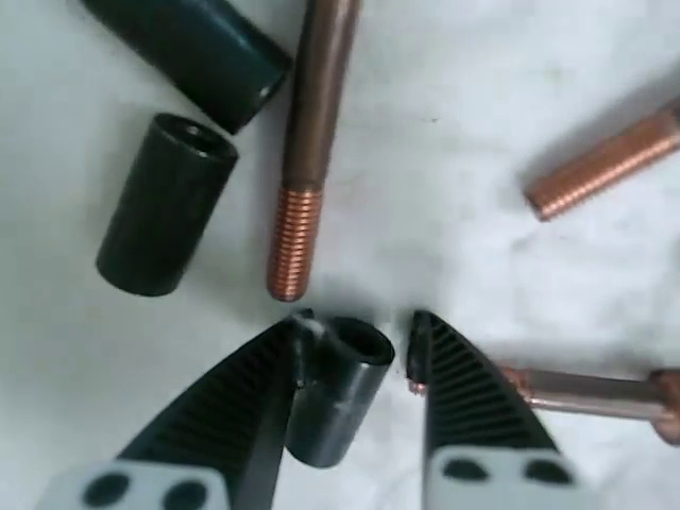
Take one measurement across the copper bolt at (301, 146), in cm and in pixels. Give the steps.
True span ≈ 1.0 cm
Endpoints: (285, 144), (331, 152)
Span in pixels = √((331 - 285)² + (152 - 144)²) = 47 px
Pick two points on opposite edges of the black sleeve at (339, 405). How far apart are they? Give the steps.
True span ≈ 4.0 cm
Endpoints: (336, 463), (344, 317)
Span in pixels = √((344 - 336)² + (463 - 317)²) = 146 px
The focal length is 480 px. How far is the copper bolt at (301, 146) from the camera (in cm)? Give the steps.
Depth = focal length · true span / span in pixels = 480 · 1.0 / 47 = 10.2 cm
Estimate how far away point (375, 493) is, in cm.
16.5
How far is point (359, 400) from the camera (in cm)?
12.0
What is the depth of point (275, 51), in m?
0.09
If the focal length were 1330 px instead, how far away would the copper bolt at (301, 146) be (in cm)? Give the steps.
Depth = focal length · true span / span in pixels = 1330 · 1.0 / 47 = 28.3 cm
